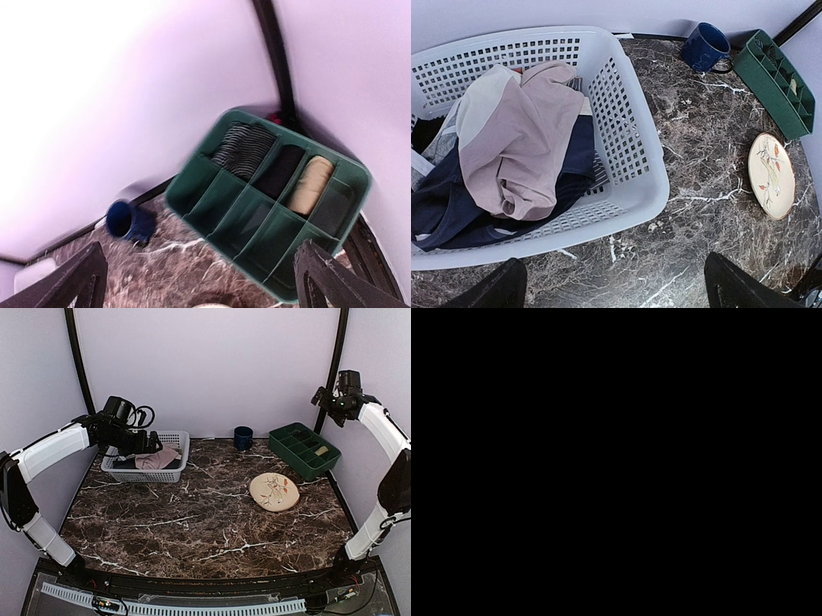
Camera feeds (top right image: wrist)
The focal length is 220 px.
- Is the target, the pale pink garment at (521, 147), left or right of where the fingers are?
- left
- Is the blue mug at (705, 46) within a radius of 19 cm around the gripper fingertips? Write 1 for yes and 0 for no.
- 0
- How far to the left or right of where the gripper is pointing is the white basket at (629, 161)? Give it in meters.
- 0.020 m to the right
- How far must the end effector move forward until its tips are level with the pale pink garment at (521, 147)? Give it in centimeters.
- 14.6 cm
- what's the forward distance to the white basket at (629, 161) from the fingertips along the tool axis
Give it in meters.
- 0.188 m
